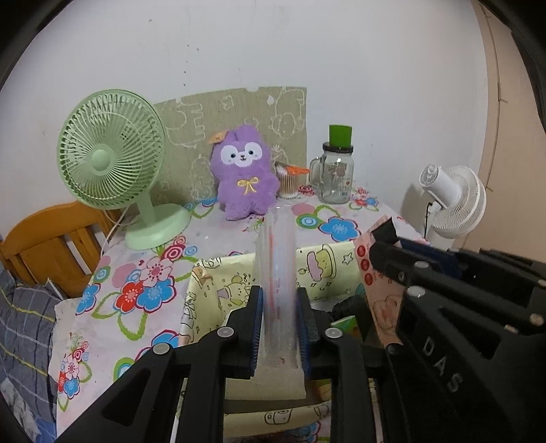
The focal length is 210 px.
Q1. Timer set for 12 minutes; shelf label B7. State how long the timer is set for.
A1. The timer is set for 12 minutes.

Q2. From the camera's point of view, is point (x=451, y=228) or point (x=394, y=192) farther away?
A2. That would be point (x=394, y=192).

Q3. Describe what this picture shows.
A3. A black gripper holds a pale, translucent object over an open cream-coloured box on a floral tablecloth, with a green fan, a purple plush toy and a green-lidded glass jar behind it.

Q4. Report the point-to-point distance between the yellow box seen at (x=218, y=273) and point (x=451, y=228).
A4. I get 73.2 centimetres.

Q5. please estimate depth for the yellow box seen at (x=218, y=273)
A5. Somewhere near 20.4 centimetres.

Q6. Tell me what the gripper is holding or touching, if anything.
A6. The gripper seems to be holding a pale, translucent, elongated object.

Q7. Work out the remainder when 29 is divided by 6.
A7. The remainder is 5.

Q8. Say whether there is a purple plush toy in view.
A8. Yes, there is a purple plush toy in view.

